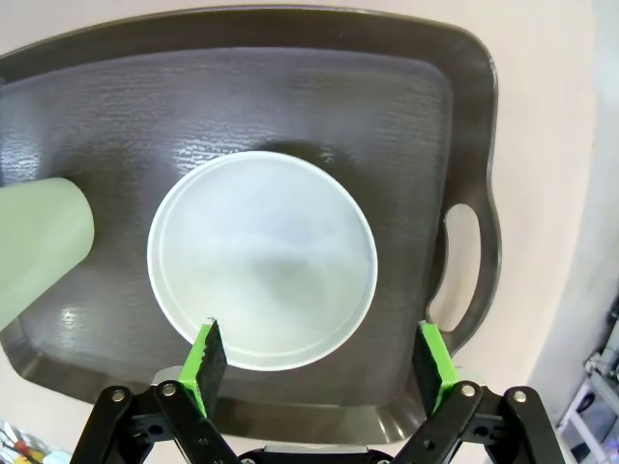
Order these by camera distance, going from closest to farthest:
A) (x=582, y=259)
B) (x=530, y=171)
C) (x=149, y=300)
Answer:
1. (x=530, y=171)
2. (x=149, y=300)
3. (x=582, y=259)

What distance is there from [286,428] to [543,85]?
31.1cm

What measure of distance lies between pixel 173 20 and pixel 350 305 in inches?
7.22

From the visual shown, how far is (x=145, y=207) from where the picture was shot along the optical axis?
210 mm

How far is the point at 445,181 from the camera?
0.205 metres

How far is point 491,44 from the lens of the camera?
0.590 ft

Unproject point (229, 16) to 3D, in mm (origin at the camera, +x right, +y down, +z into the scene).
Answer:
(-44, -119, 159)

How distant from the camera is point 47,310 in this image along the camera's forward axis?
0.779 feet

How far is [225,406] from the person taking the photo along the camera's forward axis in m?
0.255

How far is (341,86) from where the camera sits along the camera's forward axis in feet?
0.622

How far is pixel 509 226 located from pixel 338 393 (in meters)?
0.177

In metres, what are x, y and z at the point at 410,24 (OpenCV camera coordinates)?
(0.053, -0.114, 0.159)

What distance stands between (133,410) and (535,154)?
0.258 m

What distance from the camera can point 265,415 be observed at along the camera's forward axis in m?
0.252

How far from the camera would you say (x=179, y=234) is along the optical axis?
184 millimetres

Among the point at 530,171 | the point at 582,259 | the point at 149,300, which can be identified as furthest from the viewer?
the point at 582,259

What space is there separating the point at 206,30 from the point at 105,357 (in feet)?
0.839

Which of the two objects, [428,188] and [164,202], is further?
[428,188]

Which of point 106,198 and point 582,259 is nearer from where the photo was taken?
point 106,198

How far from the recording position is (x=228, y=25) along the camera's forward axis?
0.166 metres

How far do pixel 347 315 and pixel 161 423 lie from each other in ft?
0.363

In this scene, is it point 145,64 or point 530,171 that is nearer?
point 145,64

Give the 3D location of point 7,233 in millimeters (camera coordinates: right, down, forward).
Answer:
(-150, -3, 127)
